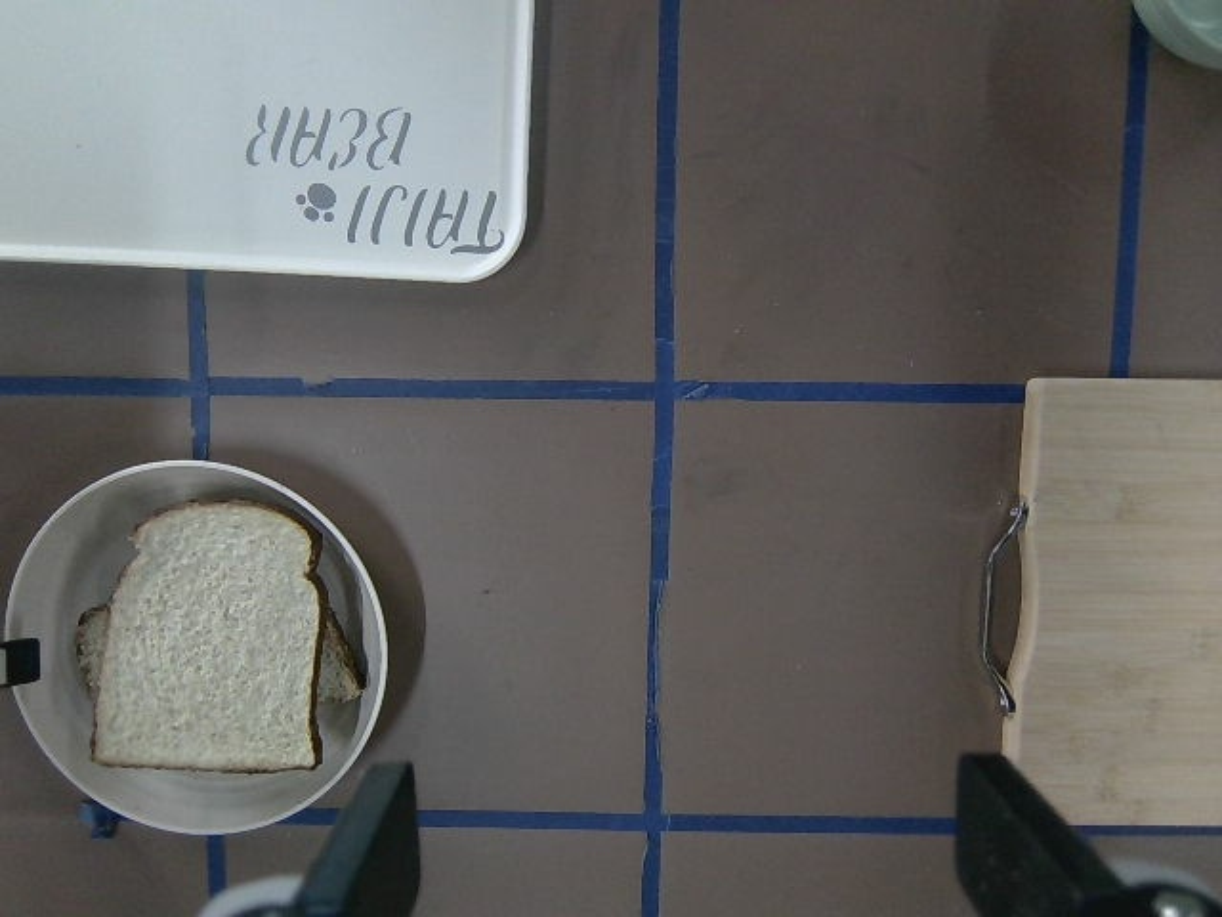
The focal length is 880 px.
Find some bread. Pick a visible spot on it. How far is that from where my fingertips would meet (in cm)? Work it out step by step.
Where the fingertips would meet: at (681, 784), depth ≈ 16.0 cm
Bread: at (214, 629), depth ≈ 44.0 cm
Ahead = object depth - fingertip depth = 44.0 - 16.0 = 28.0 cm
Right of the fingertips ≈ -21.4 cm
Down from the fingertips ≈ 2.8 cm
Total distance = sqrt(ahead^2 + right^2 + down^2) = sqrt(28.0^2 + (-21.4)^2 + 2.8^2) = 35.4 cm
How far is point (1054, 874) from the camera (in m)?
0.113
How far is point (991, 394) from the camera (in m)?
0.462
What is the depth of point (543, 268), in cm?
45.7
